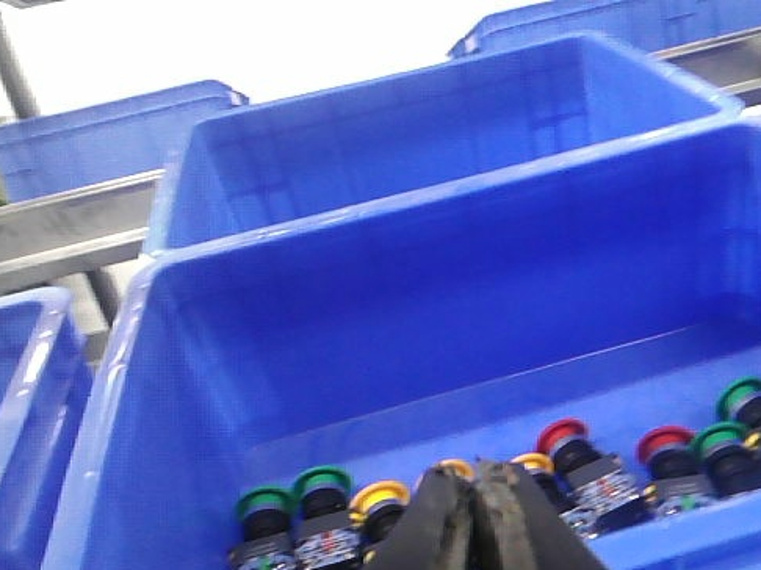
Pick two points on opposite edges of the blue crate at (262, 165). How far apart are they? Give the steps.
Real size ≈ 43.1 cm
Opposite edges: (160, 190), (679, 70)
Apparent size = √((679 - 160)² + (190 - 70)²) = 533 px
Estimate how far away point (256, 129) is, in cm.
76.5
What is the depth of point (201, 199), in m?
0.676
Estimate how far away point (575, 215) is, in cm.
52.8
